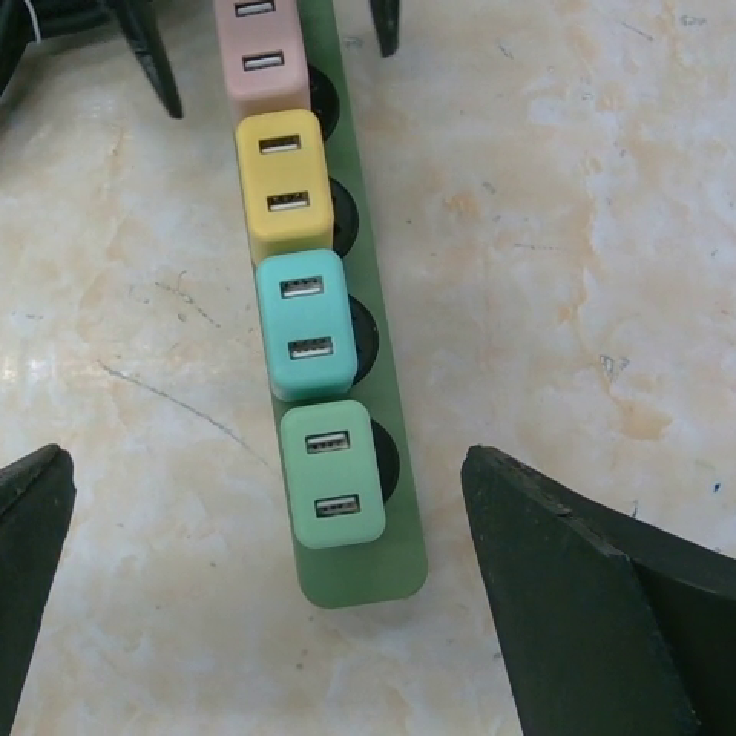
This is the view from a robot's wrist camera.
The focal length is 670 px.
Operator: In the approach direction, what's the distance between the fingertips and the yellow plug located at (276, 138) in mm? No need to be exact. Reply in plain English.
Robot: Looks like 101 millimeters.
Operator: My fingers vs the teal plug located at (308, 336): how far apart, left to right in mm? No need to be exact. Reply in plain English.
Robot: 10 millimeters to the right or so.
Operator: Are the gripper and the yellow plug located at (276, 138) aligned to within 40 millimeters?
Robot: Yes
Operator: fingertips to the teal plug located at (308, 336), forward component along the gripper's axis only in mm? No need to be exact. Reply in plain English.
Robot: Approx. 50 millimeters.
